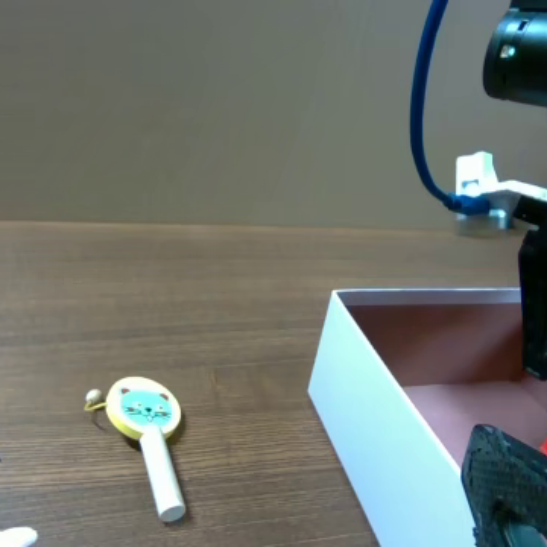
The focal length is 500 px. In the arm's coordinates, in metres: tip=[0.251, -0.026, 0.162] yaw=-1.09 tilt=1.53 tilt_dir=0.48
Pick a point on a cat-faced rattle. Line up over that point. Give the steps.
Cat-faced rattle: pixel (143, 411)
Going straight down, the gripper lands: below the picture
Offset right in the picture ≈ -0.040 m
Offset up in the picture ≈ 0.166 m
Picture right, in the arm's axes = (cos(yaw), sin(yaw)) = (cos(-1.09), sin(-1.09)) = (0.462, -0.887)
Picture up, in the arm's axes = (-sin(yaw), cos(yaw)) = (0.887, 0.462)
Move = offset right × picture right + offset up × picture up = -0.040 × (0.462, -0.887) + 0.166 × (0.887, 0.462) = (0.129, 0.112) m
Target = tip + move = (0.251, -0.026) + (0.129, 0.112) = (0.380, 0.086) m
Length of the move = √(0.129² + 0.112²) = 0.171 m
Lined up before the move (within 0.02 m)? 0.171 ≥ 0.02, so no
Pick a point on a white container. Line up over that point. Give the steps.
White container: pixel (417, 377)
Going straight down, the gripper lands: below the picture
Offset right in the picture ≈ 0.162 m
Offset up in the picture ≈ 0.232 m
Picture right, in the arm's axes = (cos(yaw), sin(yaw)) = (cos(-1.09), sin(-1.09)) = (0.462, -0.887)
Picture up, in the arm's axes = (-sin(yaw), cos(yaw)) = (0.887, 0.462)
Move = offset right × picture right + offset up × picture up = 0.162 × (0.462, -0.887) + 0.232 × (0.887, 0.462) = (0.281, -0.037) m
Target = tip + move = (0.251, -0.026) + (0.281, -0.037) = (0.532, -0.063) m
Length of the move = √(0.281² + (-0.037)²) = 0.283 m
Lined up before the move (within 0.02 m)? 0.283 ≥ 0.02, so no
